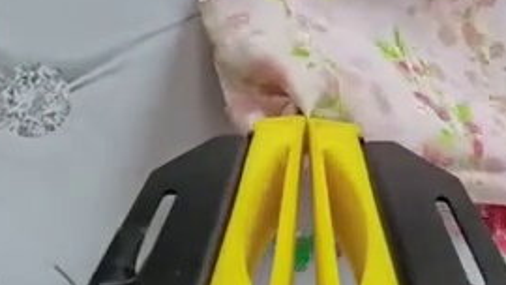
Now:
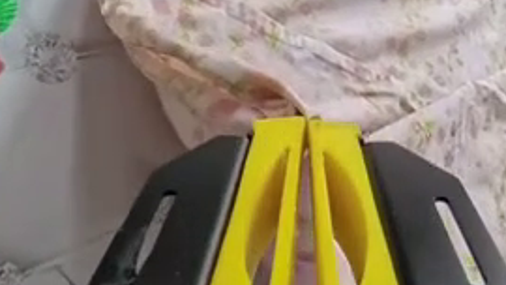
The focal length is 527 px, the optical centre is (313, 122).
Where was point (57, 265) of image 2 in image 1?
out of view
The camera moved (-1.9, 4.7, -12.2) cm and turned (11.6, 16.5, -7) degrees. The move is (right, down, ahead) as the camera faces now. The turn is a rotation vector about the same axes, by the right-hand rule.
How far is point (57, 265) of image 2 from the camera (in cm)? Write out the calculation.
Match in image 1: out of view, so can't triangulate
Depth by eye ≈ 25.7 cm
